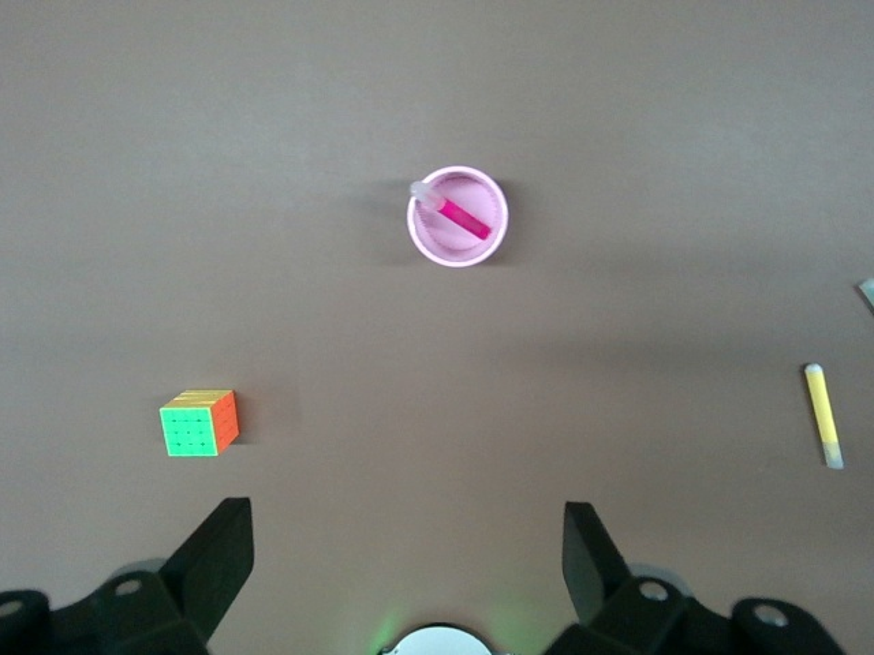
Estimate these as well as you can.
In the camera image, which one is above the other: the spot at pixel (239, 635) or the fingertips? the fingertips
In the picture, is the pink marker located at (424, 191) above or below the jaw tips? above
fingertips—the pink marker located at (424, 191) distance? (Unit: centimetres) 35.2
